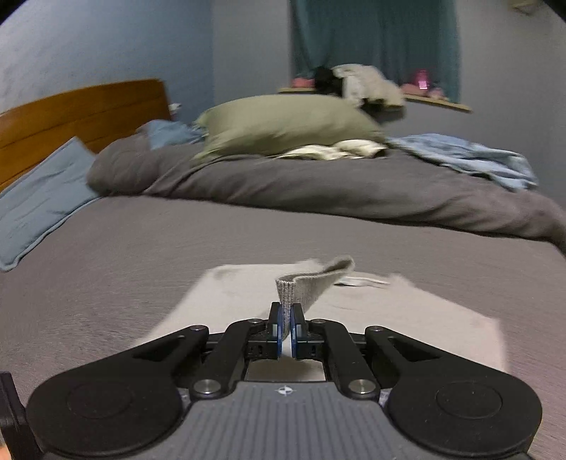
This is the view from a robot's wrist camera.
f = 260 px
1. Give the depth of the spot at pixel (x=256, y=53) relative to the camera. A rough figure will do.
Depth: 1.99 metres.
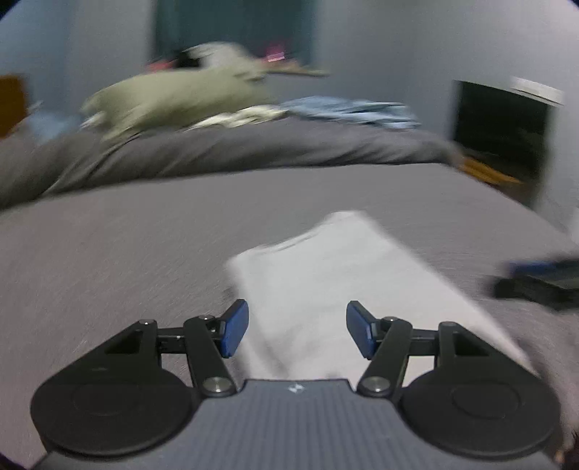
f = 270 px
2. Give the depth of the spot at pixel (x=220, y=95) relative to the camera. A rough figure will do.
Depth: 0.88 metres.
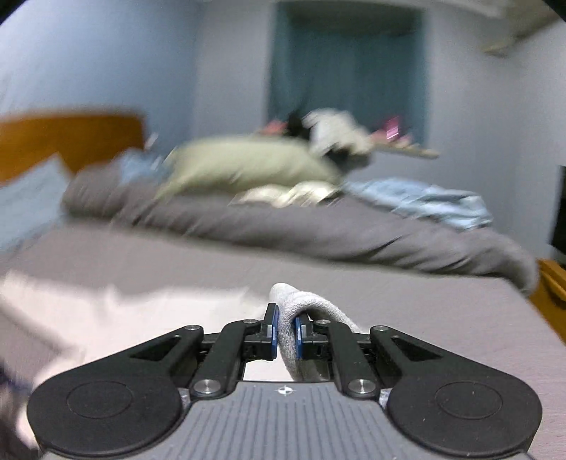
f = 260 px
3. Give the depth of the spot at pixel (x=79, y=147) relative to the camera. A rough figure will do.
Depth: 1.27 metres.
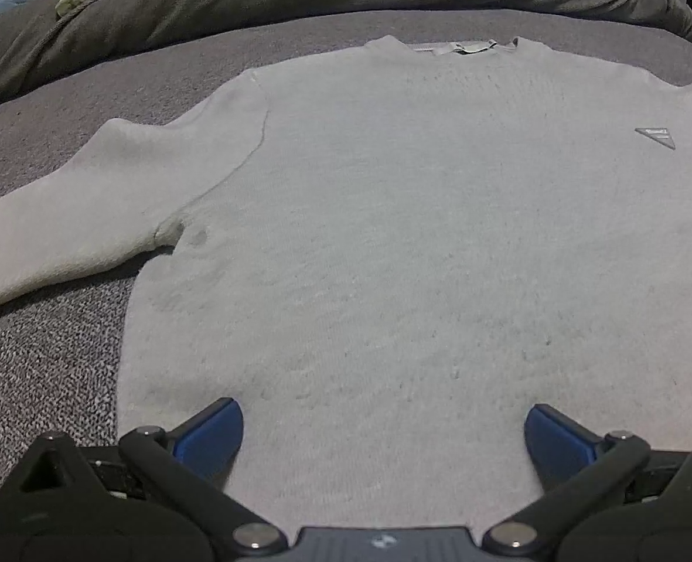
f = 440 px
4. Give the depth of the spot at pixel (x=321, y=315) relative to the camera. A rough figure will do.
Depth: 0.17 metres.
